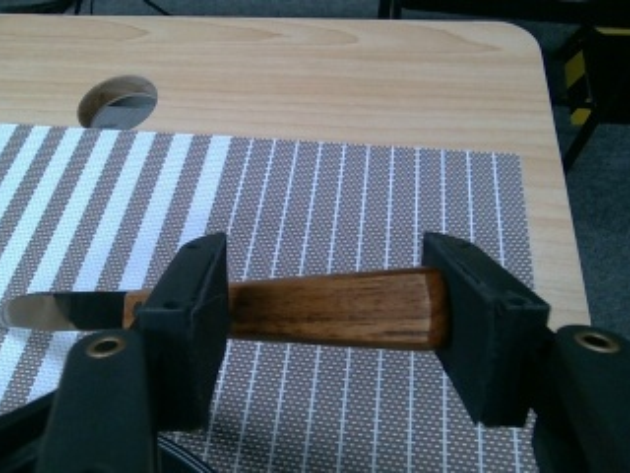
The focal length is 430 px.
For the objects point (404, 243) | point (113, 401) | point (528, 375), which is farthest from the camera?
point (404, 243)

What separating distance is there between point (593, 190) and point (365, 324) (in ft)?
3.85

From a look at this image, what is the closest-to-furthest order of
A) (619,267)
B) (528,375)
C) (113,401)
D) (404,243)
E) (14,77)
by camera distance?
(113,401)
(528,375)
(404,243)
(14,77)
(619,267)

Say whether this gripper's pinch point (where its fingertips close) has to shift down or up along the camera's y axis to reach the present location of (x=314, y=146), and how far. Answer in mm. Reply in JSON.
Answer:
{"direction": "up", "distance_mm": 55}

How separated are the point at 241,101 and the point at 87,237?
11.5 cm

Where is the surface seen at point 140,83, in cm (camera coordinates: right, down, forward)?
(-11.1, -9.7, 26.6)

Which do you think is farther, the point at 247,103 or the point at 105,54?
the point at 105,54

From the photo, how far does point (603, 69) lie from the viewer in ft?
3.45

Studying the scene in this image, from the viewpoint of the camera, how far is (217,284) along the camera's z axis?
0.09 m

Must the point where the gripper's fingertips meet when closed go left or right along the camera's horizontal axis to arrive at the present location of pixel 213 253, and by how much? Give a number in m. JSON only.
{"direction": "left", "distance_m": 0.025}

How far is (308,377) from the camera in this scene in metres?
0.17

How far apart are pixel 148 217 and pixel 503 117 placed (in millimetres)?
197

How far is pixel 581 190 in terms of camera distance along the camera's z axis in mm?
1058

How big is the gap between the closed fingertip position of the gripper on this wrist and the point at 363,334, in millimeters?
26

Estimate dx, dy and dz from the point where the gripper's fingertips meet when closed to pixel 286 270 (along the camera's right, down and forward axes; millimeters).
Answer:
(-16, 9, 85)

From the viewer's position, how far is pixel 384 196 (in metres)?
0.22

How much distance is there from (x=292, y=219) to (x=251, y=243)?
0.02m

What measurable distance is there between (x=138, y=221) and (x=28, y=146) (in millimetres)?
94

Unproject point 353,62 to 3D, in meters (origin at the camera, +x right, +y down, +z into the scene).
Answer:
(0.023, -0.107, 0.263)

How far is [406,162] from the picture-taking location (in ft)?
0.74

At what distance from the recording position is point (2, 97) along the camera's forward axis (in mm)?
262

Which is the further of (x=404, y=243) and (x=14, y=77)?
(x=14, y=77)

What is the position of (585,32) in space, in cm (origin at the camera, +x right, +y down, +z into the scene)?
(69.6, -52.6, 113.7)

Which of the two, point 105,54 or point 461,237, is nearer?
point 461,237

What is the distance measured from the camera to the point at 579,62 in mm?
1094

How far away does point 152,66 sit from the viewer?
269 millimetres

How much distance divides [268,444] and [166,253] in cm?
9.9
